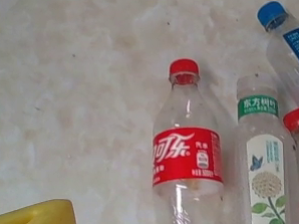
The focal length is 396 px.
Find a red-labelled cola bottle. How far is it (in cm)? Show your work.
Position in the image: (186, 157)
Endpoints: (153, 182), (222, 182)
Apparent size = 222 - 153 = 69 px
Real size ≈ 5.8 cm
Depth = focal length * real size / apparent size = 396 * 5.8 / 69 = 33.3 cm
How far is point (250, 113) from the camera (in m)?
0.37
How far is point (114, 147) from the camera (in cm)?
39.8
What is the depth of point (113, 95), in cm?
42.9
